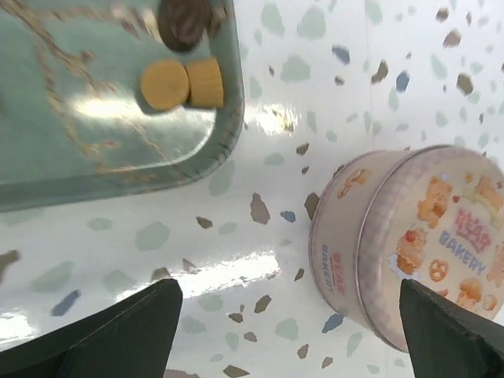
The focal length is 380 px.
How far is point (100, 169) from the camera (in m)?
0.19
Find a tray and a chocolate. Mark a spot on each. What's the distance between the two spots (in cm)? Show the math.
Tray: at (77, 138), depth ≈ 18.4 cm
Chocolate: at (184, 12), depth ≈ 18.8 cm
Difference in the image plane ≈ 8.3 cm
Depth difference = 18.8 - 18.4 = 0.4 cm
Straight-line distance = sqrt(difference in the image plane^2 + depth difference^2) = sqrt(8.3^2 + 0.4^2) = 8.3 cm
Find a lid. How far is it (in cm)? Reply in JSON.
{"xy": [442, 228], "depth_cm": 22.3}
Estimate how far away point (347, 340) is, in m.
0.29
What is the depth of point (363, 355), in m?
0.30
